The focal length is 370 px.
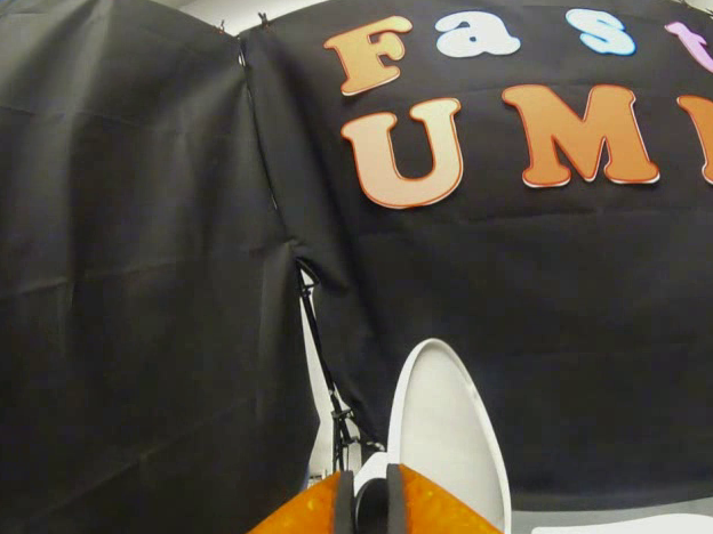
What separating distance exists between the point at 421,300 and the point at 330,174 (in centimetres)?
51.8

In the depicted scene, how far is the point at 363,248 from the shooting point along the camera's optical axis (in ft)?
3.62

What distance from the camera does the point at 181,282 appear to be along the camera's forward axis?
792 mm

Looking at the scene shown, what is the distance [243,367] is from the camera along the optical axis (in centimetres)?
91.8

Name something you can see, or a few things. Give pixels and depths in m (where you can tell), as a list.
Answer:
- thin black stand (327, 375): 1.289 m
- white toilet lid (448, 427)

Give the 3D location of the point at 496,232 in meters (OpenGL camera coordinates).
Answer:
(0.364, 0.114, -0.935)

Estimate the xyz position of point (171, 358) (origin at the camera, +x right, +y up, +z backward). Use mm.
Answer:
(-403, -214, -719)

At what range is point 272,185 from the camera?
1168 millimetres

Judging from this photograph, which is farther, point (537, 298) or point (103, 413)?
point (537, 298)

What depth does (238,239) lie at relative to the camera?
999 millimetres

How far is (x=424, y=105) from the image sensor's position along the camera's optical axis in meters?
0.97

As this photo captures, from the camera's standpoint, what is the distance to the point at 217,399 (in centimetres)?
80.9

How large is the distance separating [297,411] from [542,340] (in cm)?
78.1

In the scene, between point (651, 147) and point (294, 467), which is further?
point (294, 467)

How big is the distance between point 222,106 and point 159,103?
25.4 cm

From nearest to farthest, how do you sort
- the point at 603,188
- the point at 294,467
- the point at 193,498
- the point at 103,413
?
the point at 103,413 < the point at 193,498 < the point at 603,188 < the point at 294,467

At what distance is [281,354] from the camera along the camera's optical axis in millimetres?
1073

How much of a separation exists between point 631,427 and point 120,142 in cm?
161.4
